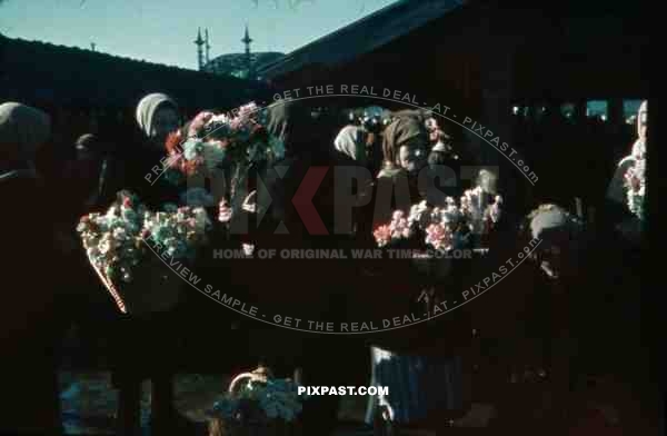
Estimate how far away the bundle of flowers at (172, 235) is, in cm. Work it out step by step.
Edges: (142, 227), (210, 227)
Physical size ~ 32.1 cm
Apparent size = 210 - 142 = 68 px
Focal length ~ 680 px
Distance from the camera = focal length * physical size / apparent size = 680 * 32.1 / 68 = 321.0 cm
